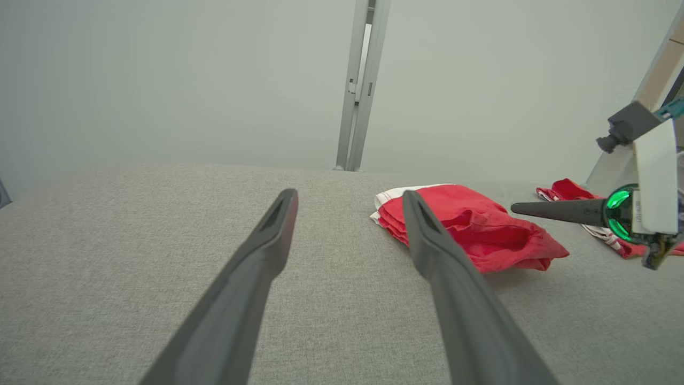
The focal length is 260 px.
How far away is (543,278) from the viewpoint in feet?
0.990

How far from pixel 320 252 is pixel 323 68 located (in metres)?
0.556

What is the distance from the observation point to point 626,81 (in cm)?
82.0

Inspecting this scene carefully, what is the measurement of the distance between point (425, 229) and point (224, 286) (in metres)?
0.062

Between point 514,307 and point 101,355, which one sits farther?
point 514,307

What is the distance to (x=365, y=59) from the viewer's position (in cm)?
69.4

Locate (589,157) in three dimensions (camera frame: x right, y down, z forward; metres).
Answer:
(0.931, -0.093, 0.952)

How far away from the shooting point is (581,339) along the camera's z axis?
240 millimetres

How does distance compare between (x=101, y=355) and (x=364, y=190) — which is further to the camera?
(x=364, y=190)

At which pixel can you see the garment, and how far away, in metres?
(469, 229), 0.287 metres

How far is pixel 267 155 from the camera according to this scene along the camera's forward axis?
2.588 feet

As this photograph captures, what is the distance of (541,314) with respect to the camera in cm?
25.7

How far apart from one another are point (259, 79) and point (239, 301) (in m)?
0.720

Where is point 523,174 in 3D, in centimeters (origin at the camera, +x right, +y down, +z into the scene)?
(66.4, -3.0, 94.5)

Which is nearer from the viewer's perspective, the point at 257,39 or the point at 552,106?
the point at 257,39

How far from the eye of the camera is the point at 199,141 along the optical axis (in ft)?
2.439

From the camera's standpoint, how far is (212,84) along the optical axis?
678 mm

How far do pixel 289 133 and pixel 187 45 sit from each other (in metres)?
0.329
